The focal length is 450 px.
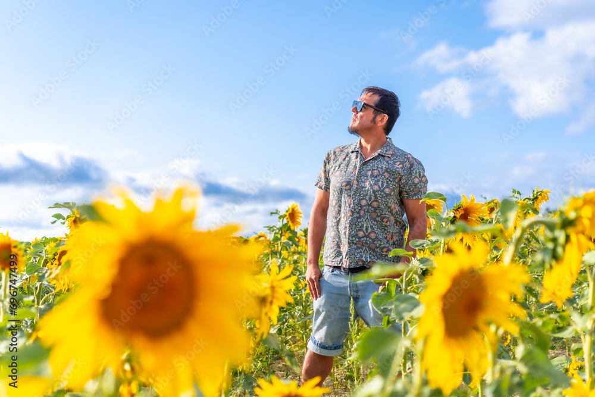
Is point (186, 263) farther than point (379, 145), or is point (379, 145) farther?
point (379, 145)

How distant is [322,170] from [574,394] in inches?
89.7

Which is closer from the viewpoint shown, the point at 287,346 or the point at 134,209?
the point at 134,209

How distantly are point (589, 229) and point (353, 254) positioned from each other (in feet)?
6.51

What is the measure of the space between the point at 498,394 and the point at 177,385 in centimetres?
53

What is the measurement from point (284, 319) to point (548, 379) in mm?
2938

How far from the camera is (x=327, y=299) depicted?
2887 millimetres

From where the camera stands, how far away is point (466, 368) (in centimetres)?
182

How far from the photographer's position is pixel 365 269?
280 centimetres

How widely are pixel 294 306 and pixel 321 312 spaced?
50.0 inches

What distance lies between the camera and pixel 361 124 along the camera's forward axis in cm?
307

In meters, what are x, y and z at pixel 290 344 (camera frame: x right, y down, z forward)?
(-0.07, 1.31, 4.03)

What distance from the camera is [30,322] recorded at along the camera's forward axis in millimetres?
1709

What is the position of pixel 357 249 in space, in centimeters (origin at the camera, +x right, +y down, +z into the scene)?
(38, 32, 281)

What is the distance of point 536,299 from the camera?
1.92 m

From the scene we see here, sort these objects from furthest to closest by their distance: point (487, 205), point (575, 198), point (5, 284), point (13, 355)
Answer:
point (487, 205), point (5, 284), point (575, 198), point (13, 355)

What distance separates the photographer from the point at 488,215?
268cm

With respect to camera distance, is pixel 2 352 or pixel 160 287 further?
pixel 2 352

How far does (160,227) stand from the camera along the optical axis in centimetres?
66

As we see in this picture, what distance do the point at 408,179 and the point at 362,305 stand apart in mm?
845

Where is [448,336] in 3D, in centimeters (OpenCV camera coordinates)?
(25, 23, 74)

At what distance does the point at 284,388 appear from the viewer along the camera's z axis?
124 centimetres

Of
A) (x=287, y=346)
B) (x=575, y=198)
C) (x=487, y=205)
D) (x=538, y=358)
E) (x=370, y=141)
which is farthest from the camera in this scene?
(x=287, y=346)
